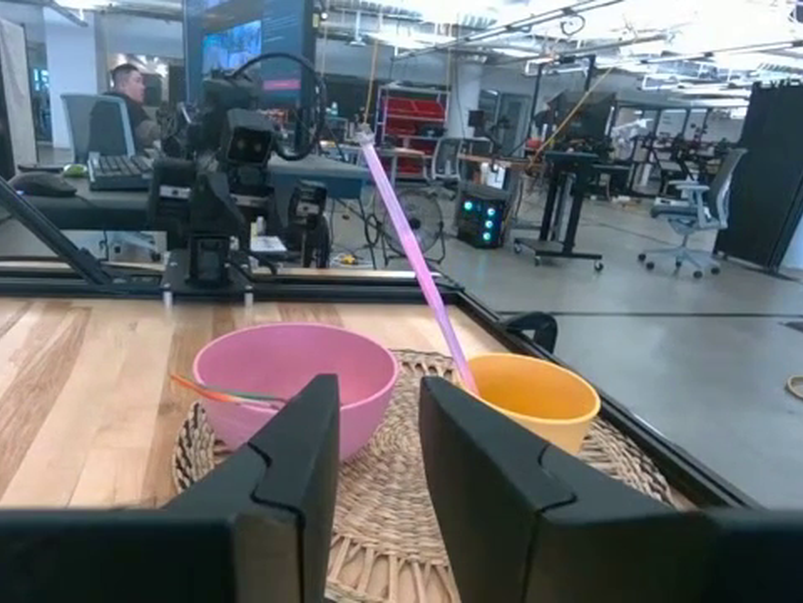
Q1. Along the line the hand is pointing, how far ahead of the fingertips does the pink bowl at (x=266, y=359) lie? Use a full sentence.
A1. Along the gripper's pointing direction, the pink bowl at (x=266, y=359) lies ahead of the fingertips by 12.6 in.

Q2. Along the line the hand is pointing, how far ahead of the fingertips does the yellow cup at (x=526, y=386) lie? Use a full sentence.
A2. Along the gripper's pointing direction, the yellow cup at (x=526, y=386) lies ahead of the fingertips by 8.4 in.

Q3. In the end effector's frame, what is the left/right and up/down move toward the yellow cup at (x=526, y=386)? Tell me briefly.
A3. Shift 4.5 in to the right and 4.6 in down.

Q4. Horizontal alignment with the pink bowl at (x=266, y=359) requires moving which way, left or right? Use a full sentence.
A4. Compared with the jaws, the pink bowl at (x=266, y=359) is off to the left.

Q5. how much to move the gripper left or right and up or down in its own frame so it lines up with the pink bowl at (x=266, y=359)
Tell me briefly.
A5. It's 2.6 in to the left and 6.0 in down.

